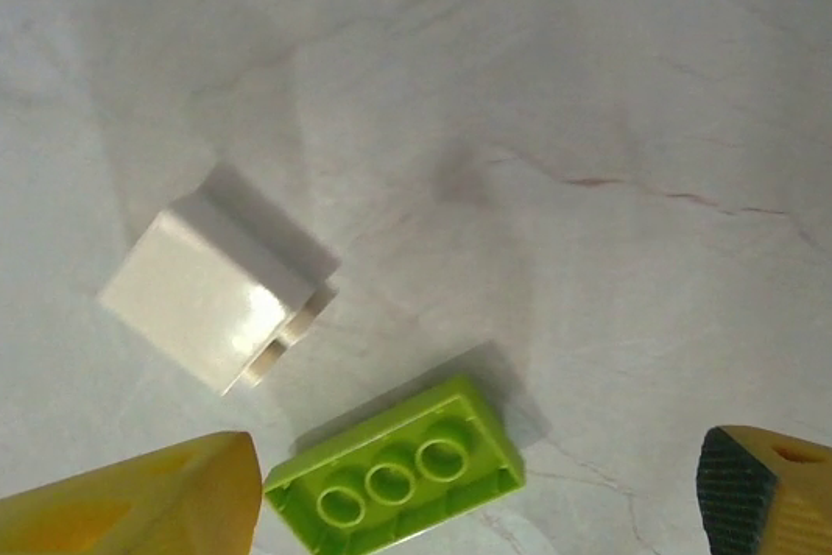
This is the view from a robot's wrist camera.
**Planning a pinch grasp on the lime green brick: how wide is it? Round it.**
about 3 cm

